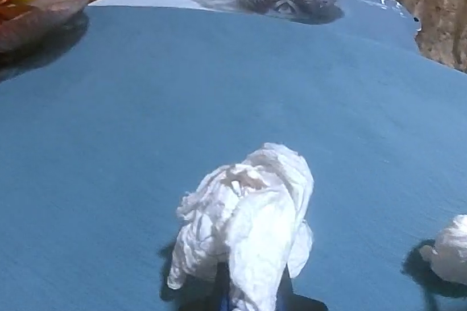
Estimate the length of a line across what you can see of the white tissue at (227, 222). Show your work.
Real size ≈ 5.3 cm
Opposite edges: (182, 199), (305, 264)
Size in pixels = √((305 − 182)² + (264 − 199)²) = 139 px
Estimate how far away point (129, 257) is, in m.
0.18
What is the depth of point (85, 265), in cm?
16.9
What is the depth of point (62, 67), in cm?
32.8
